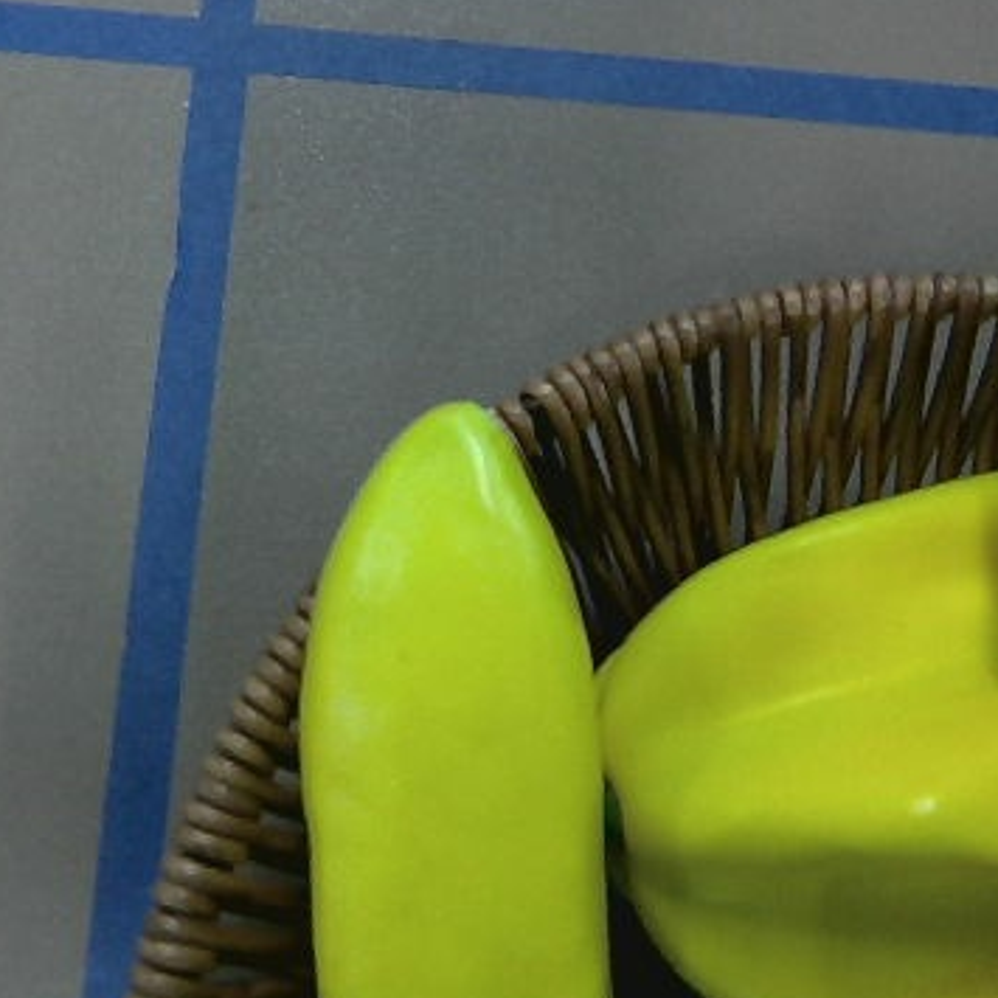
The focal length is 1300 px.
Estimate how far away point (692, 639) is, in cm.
15.5
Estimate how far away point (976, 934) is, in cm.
13.8
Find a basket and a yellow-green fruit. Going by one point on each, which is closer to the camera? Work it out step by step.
Basket: pixel (757, 411), depth ≈ 19.5 cm
Yellow-green fruit: pixel (454, 788), depth ≈ 13.5 cm
Comparison: 13.5 < 19.5
Closer to the camera: yellow-green fruit
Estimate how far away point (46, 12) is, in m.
0.240
